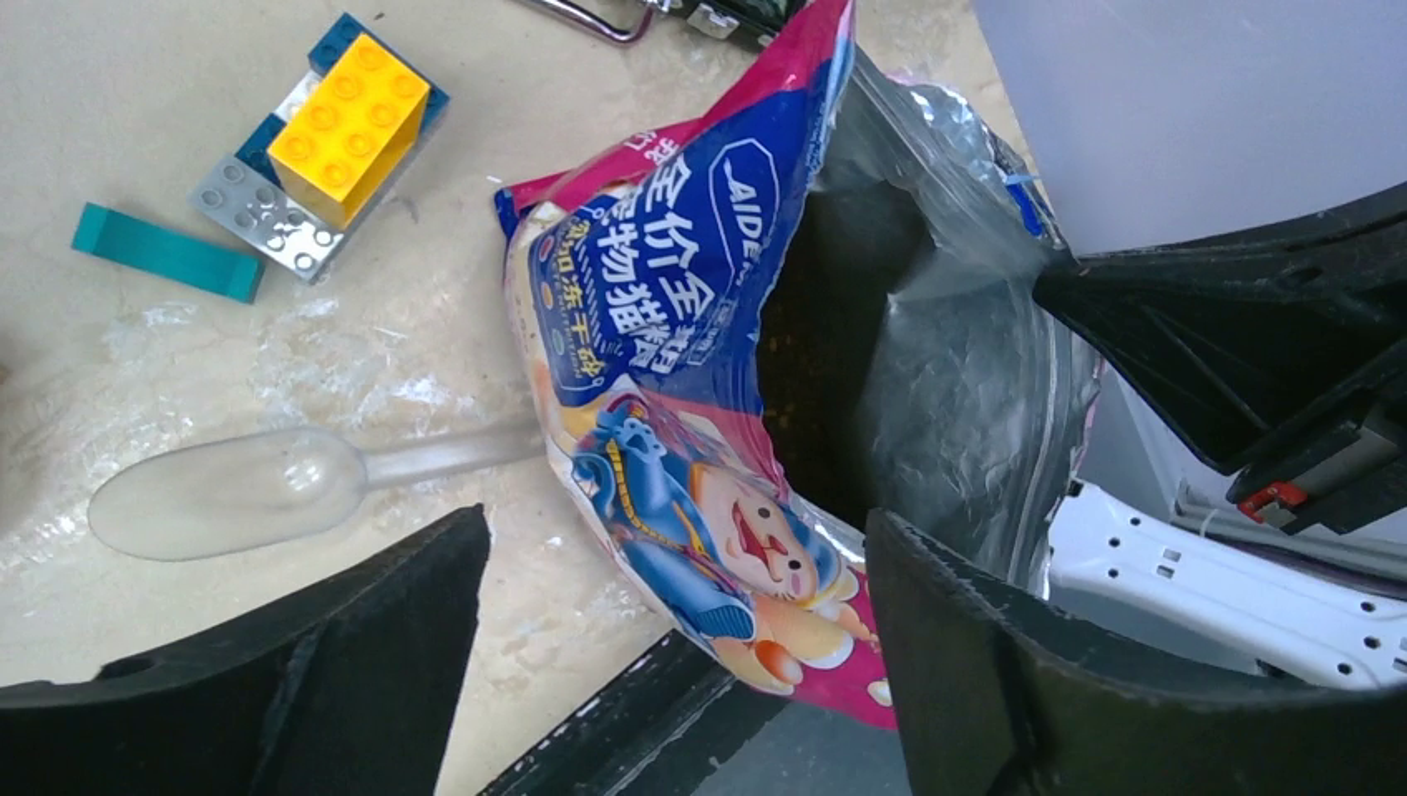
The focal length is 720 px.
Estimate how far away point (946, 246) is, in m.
0.215
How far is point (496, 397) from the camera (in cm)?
45.5
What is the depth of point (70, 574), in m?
0.371
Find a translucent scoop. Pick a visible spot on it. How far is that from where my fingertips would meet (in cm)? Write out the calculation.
Where the fingertips would meet: pixel (676, 521), depth ≈ 14.8 cm
Translucent scoop: pixel (218, 498), depth ≈ 39.5 cm
Forward = object depth - fingertip depth = 39.5 - 14.8 = 24.7 cm
Right of the fingertips ≈ -27.0 cm
Down from the fingertips ≈ 2.8 cm
Straight-line distance = sqrt(forward^2 + right^2 + down^2) = sqrt(24.7^2 + (-27.0)^2 + 2.8^2) = 36.7 cm
